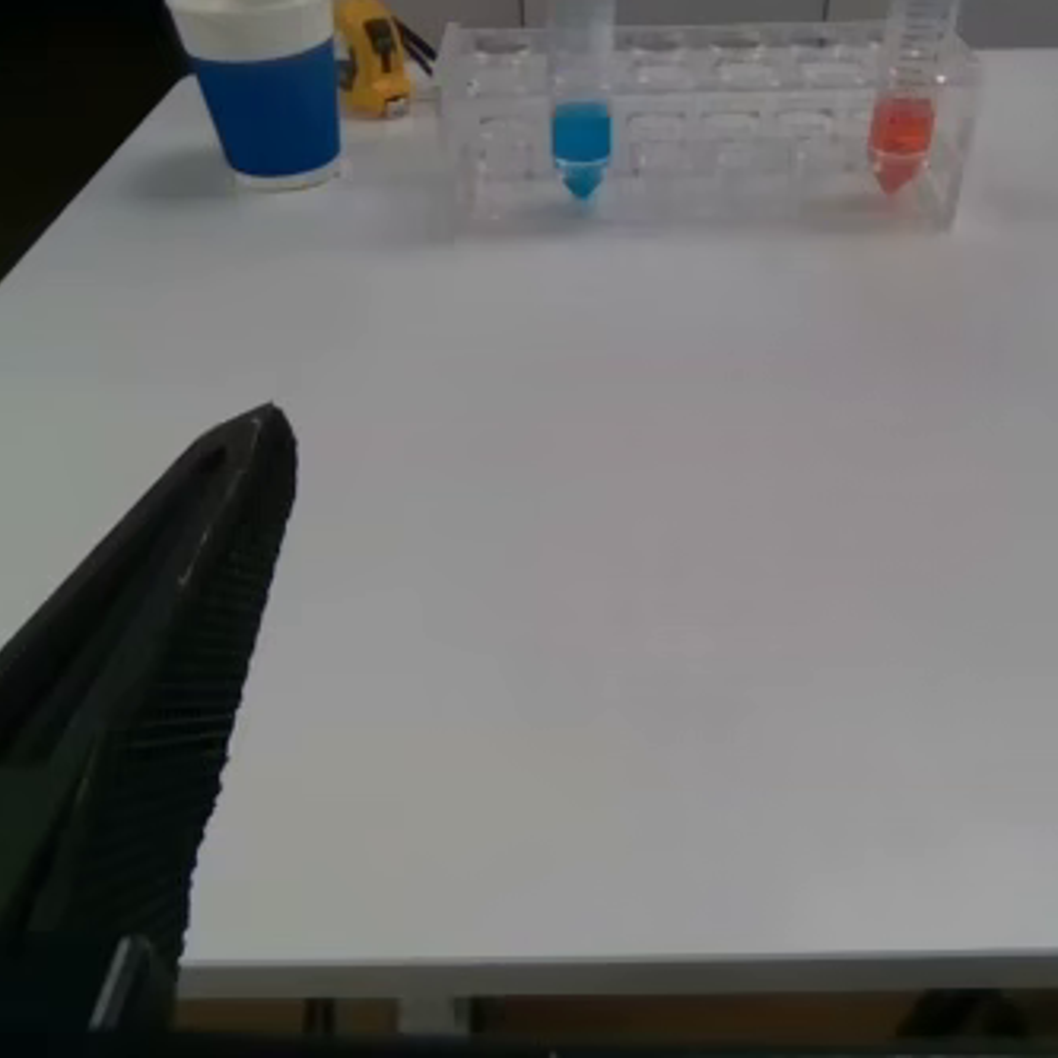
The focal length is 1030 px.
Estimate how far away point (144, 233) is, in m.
0.495
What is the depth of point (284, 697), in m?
0.281
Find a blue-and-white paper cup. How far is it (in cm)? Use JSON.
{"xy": [249, 11], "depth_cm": 45.7}
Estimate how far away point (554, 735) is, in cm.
26.9
